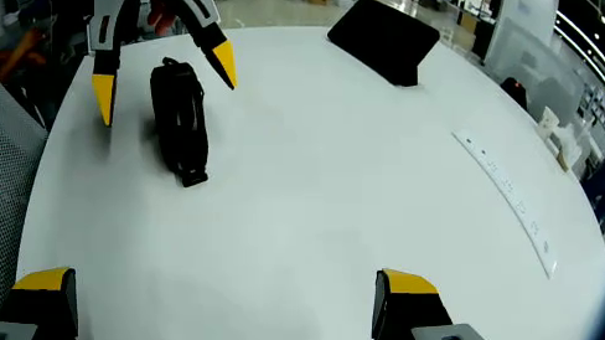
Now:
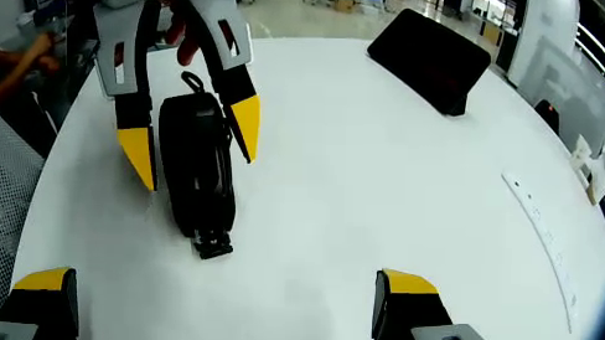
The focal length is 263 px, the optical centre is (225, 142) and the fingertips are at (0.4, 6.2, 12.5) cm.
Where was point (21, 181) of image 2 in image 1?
[28, 156]
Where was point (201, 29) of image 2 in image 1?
[179, 3]
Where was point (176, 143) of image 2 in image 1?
[163, 93]
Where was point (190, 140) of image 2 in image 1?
[173, 90]
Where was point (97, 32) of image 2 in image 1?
[92, 11]
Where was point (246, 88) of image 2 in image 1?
[219, 37]
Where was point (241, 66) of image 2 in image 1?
[213, 23]
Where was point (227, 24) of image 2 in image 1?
out of view
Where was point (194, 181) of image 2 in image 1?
[176, 118]
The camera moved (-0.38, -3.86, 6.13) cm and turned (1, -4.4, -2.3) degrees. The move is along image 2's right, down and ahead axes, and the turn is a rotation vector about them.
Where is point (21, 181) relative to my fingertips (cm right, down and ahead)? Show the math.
In image 1: (28, 156)
Lens distortion: too large to triangulate
Depth: about 23.0 cm
Right of the camera: about -23.1 cm
Down from the camera: about 4.4 cm
From the fingertips = (right, down, depth) - fingertips = (-23.1, 4.4, 23.0) - (0.4, 6.2, 12.5) = (-23.5, -1.8, 10.5) cm
If I closed now, would that point be between the fingertips? no
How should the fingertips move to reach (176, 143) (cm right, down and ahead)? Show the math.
In image 1: (163, 93)
Lens distortion: small
Without the rotation = (163, 93) rotated by (-1, 4.4, 2.3) degrees = (186, 96)
Parallax in y = 96 - 143 = -47 px
Pixels from centre = 96 - 142 = -46 px
Depth = (focal length * move down - pixels from centre * move ahead) / parallax = (263 * (-3.86) - (-46) * 6.13) / (-47) = (-1015.18 - (-281.98)) / (-47) = -733.2 / (-47) = 15.6 cm
Right of the camera = (x - centre x) * depth / focal length = (176 - 225) * 15.6 / 263 = -2.9 cm
Down from the camera = (y - centre y) * depth / focal length = (143 - 142) * 15.6 / 263 = 0.1 cm
From the fingertips = (right, down, depth) - fingertips = (-2.9, 0.1, 15.6) - (0.4, 6.2, 12.5) = (-3.3, -6.1, 3.1) cm
If I closed now, would that point be between the fingertips? no
